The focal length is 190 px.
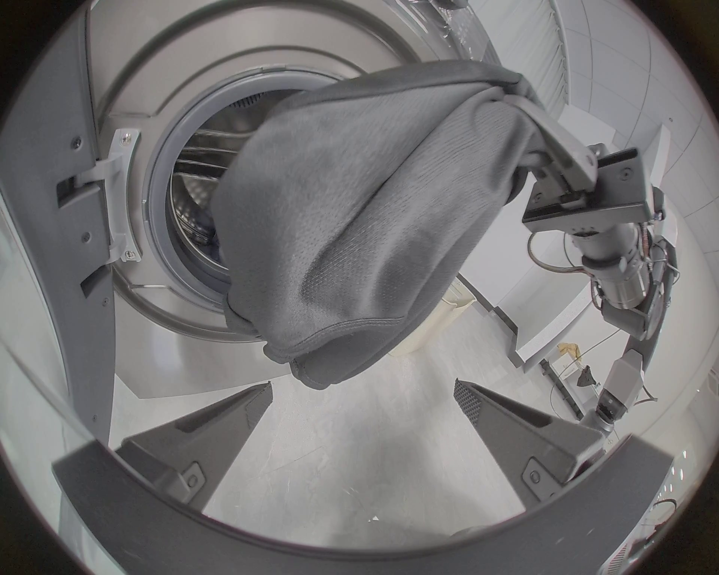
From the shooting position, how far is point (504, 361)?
1349mm

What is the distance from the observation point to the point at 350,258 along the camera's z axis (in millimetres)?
88

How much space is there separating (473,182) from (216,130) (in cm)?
46.2

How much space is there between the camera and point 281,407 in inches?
17.56

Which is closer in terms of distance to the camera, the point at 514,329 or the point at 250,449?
the point at 250,449

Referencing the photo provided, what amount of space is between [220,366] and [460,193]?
45.1cm

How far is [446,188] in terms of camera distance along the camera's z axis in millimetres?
83

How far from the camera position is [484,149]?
7.4 cm

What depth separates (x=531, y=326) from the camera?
1503 millimetres

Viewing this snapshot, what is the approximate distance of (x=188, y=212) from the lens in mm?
350

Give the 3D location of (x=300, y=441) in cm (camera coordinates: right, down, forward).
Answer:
(-14.8, 39.3, 39.9)

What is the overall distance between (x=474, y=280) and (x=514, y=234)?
0.73 meters

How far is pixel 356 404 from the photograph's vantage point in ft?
1.83

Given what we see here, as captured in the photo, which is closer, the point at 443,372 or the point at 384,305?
the point at 384,305

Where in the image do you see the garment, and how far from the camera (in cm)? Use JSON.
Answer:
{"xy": [360, 216], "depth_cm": 8.0}

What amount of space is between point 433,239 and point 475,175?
0.04m

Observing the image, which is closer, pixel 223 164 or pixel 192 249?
pixel 192 249

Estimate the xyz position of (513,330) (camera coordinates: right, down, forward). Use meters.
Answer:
(1.943, 0.557, 2.015)
